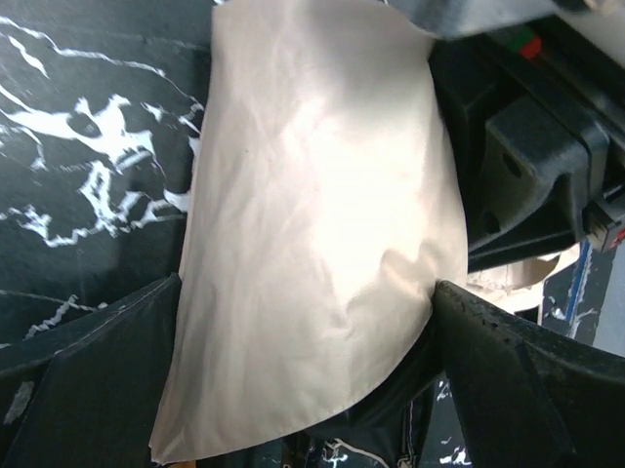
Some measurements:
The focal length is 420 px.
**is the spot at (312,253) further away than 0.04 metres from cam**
yes

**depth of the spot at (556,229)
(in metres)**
0.15 metres

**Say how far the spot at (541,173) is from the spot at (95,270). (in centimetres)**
13 centimetres

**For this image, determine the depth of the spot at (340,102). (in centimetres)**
11 centimetres

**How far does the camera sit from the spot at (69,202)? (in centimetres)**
13 centimetres

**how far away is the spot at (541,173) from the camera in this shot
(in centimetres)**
10 centimetres

